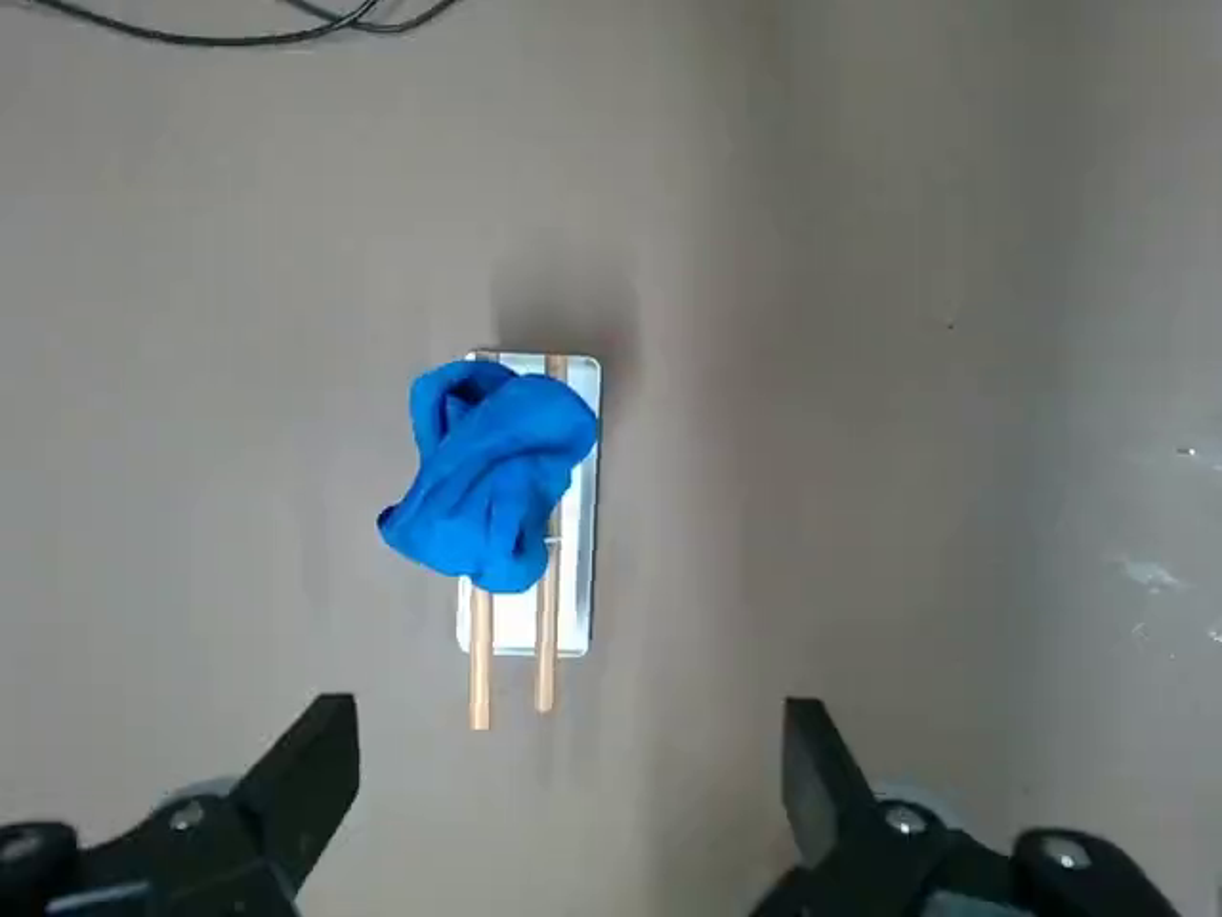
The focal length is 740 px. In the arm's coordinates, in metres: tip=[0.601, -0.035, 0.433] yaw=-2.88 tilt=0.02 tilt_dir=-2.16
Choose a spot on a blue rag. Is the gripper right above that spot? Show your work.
Blue rag: at (503, 438)
Where the gripper would land: (603, 472)
Gap right in the picture ≈ -0.054 m
Gap up in the picture ≈ 0.038 m
Picture right, in the arm's axes = (cos(yaw), sin(yaw)) = (cos(-2.88), sin(-2.88)) = (-0.966, -0.259)
Picture up, in the arm's axes = (-sin(yaw), cos(yaw)) = (0.259, -0.966)
Move = gap right * picture right + gap up * picture up = -0.054 * (-0.966, -0.259) + 0.038 * (0.259, -0.966) = (0.062, -0.023) m
New position = tip + move = (0.601, -0.035) + (0.062, -0.023) = (0.663, -0.058) m
Length of the move = sqrt(0.062^2 + (-0.023)^2) = 0.066 m
Lined up (within 0.02 m)? 0.066 >= 0.02, so no
